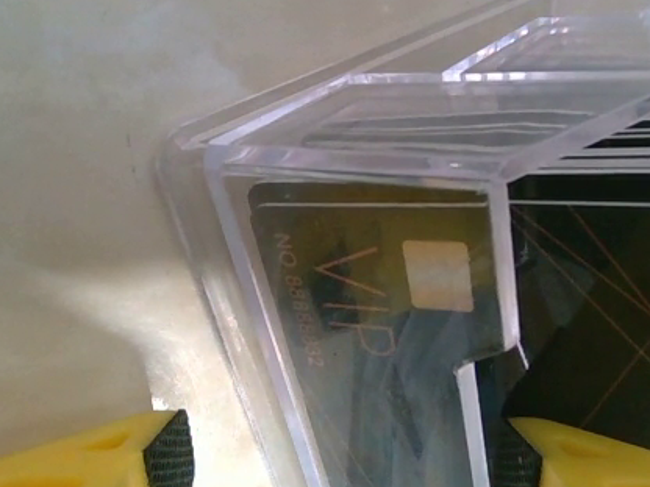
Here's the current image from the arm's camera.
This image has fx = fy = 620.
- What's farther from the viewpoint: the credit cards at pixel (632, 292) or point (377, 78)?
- point (377, 78)
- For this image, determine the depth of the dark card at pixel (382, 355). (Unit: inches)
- 3.5 inches
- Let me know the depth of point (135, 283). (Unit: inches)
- 3.6 inches
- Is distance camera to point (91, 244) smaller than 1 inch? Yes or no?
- no
